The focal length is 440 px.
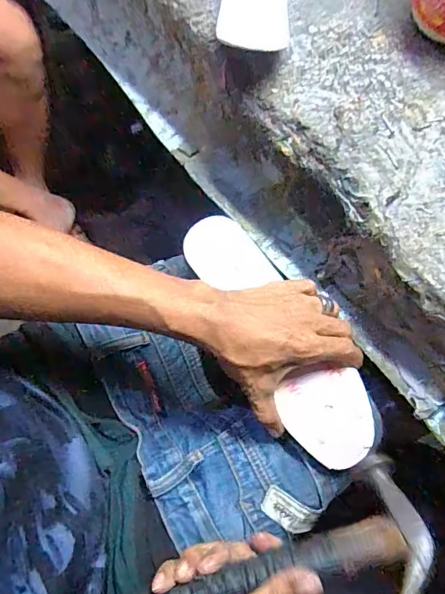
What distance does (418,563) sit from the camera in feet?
0.918

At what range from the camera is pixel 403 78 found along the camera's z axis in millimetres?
416

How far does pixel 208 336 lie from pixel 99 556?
0.732 ft

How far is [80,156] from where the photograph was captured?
982 millimetres

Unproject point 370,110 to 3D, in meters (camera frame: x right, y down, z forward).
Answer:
(0.138, -0.169, 0.407)

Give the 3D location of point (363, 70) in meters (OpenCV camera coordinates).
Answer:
(0.136, -0.212, 0.422)

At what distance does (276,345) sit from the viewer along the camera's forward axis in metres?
0.369

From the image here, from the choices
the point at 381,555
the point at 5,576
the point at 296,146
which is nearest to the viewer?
the point at 5,576

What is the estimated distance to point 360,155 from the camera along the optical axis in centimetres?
39.3

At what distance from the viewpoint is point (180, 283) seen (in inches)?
14.99

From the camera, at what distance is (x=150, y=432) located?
19.40 inches

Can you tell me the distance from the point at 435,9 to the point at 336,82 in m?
0.103

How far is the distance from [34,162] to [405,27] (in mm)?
741

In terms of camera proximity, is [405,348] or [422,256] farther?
[405,348]

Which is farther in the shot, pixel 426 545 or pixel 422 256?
pixel 422 256

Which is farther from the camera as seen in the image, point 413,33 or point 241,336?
point 413,33

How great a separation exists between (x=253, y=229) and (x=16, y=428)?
31.4 centimetres

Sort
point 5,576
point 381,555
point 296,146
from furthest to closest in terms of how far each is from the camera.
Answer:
point 296,146 > point 381,555 > point 5,576

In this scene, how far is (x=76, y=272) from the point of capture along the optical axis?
353 millimetres

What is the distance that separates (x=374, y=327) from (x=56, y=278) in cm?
29.9

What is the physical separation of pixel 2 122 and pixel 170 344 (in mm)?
620

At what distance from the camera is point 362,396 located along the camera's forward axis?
0.417 metres

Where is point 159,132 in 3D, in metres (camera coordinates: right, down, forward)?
(-0.073, -0.197, 0.560)
